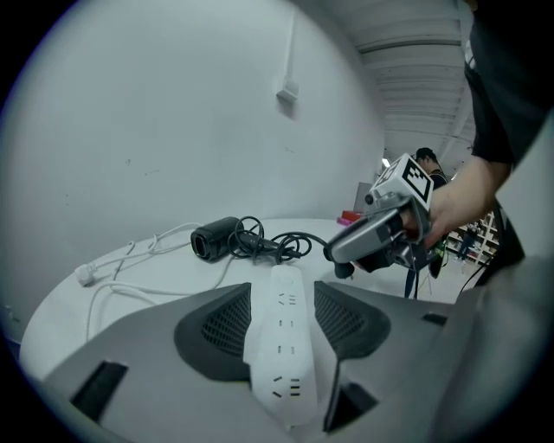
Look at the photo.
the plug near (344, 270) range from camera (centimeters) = 15
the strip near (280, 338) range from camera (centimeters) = 10
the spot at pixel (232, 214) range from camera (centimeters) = 48
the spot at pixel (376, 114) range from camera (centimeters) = 108
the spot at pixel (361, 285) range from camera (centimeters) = 21
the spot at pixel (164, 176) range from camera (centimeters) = 30
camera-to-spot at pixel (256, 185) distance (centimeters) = 50
